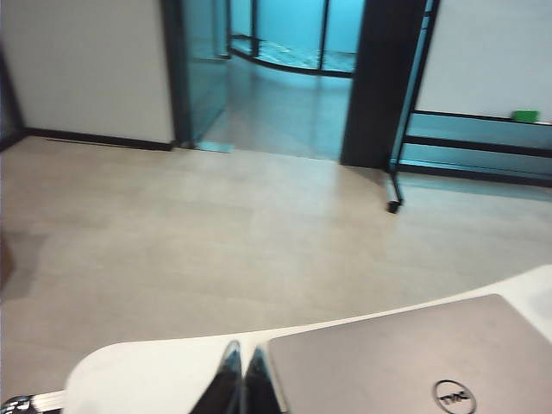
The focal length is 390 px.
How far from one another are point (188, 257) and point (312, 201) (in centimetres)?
75.3

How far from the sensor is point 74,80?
2.331 meters

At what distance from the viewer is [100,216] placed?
1841 millimetres

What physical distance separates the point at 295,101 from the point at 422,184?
5.411ft

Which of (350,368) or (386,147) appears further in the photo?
(386,147)

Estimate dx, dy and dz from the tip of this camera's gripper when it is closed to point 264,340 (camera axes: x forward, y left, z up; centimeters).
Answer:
(35.5, 1.3, -11.4)

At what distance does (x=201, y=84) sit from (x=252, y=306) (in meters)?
1.724

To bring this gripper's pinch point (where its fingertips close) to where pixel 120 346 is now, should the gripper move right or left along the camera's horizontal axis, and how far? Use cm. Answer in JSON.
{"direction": "left", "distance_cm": 17.1}

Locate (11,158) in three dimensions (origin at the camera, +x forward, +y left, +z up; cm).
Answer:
(228.4, 157.9, 29.0)

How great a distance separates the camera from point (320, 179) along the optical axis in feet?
7.544

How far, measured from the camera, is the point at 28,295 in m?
1.394

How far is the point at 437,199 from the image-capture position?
218.9 cm

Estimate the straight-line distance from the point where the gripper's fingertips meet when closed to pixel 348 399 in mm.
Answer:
328

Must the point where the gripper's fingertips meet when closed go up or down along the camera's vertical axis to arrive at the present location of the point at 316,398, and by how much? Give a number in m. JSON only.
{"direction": "down", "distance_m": 0.145}

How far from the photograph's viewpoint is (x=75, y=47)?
2.219 metres

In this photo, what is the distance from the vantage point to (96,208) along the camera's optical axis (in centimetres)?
188.9

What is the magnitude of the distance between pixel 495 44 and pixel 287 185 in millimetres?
1203

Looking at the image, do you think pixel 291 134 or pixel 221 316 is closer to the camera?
pixel 221 316

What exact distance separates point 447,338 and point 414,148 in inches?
86.33

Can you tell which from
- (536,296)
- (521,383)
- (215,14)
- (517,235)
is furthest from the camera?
(215,14)

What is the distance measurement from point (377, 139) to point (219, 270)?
132.7cm

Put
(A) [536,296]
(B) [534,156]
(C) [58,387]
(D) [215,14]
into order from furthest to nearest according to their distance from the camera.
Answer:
1. (D) [215,14]
2. (B) [534,156]
3. (C) [58,387]
4. (A) [536,296]

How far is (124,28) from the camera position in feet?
7.009

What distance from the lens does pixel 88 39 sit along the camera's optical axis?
86.19 inches

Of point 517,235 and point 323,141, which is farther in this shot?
point 323,141

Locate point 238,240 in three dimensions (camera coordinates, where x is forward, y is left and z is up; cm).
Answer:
(174.9, 20.1, -14.4)

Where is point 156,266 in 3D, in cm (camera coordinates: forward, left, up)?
(156.7, 50.7, -23.2)
